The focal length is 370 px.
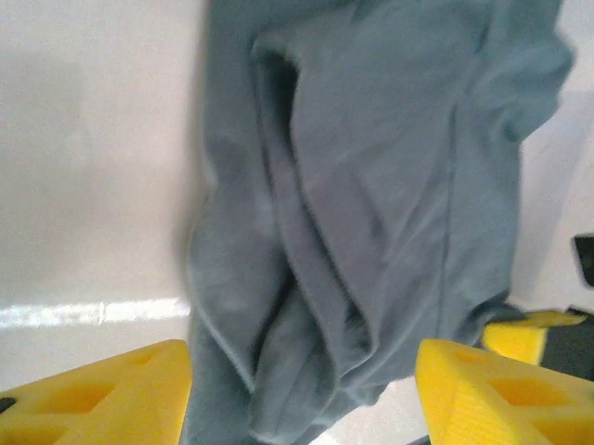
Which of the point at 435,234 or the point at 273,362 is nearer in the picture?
the point at 273,362

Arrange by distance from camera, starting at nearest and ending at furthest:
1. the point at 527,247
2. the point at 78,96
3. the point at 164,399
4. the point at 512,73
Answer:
the point at 164,399 → the point at 78,96 → the point at 512,73 → the point at 527,247

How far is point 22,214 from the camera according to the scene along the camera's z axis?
107 mm

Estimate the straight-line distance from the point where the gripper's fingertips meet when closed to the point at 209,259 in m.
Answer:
0.062

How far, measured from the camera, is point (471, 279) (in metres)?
0.250

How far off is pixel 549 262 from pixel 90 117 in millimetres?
423

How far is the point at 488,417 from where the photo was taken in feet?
0.197

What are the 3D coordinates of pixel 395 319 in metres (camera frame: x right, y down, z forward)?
(0.057, 0.057, 0.213)

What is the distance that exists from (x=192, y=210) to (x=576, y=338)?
24.9 centimetres

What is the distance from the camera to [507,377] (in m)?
0.070

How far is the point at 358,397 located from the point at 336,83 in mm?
169

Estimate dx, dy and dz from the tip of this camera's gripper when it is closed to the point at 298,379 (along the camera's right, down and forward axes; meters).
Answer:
(-0.001, 0.036, 0.069)

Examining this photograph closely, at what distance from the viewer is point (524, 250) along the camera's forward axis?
1.070 ft

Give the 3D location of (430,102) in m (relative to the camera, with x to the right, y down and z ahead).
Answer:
(0.068, -0.062, 0.187)

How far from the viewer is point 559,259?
0.387m

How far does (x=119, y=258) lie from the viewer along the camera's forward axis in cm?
12.6

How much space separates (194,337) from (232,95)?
97 millimetres

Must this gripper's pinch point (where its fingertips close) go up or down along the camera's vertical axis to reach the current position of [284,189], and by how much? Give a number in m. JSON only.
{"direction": "up", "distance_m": 0.048}

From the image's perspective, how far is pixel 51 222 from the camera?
0.367 ft

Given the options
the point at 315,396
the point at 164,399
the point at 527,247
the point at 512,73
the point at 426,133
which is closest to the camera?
the point at 164,399

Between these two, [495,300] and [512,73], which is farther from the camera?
[495,300]

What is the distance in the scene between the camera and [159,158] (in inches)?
4.93

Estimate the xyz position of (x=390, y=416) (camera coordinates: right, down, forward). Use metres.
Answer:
(0.069, 0.144, 0.268)

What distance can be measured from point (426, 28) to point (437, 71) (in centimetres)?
2.3

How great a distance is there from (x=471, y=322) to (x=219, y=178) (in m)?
0.222

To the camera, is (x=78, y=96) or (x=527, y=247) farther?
(x=527, y=247)

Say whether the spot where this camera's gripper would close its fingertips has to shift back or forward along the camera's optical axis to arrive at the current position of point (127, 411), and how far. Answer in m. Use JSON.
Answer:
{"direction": "back", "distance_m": 0.030}
